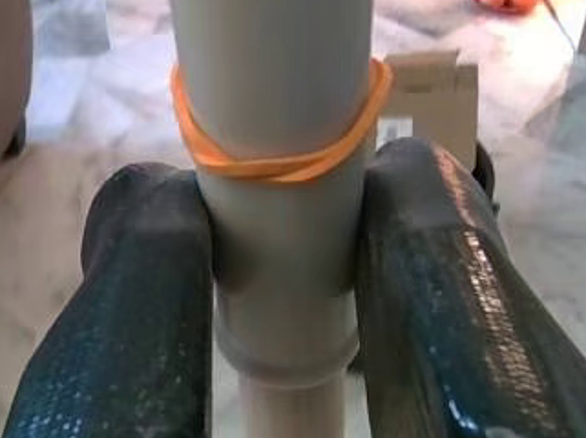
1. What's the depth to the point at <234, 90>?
I'd say 7.2 cm.
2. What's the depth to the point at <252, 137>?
I'd say 7.5 cm.
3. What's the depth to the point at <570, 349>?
I'd say 6.6 cm.
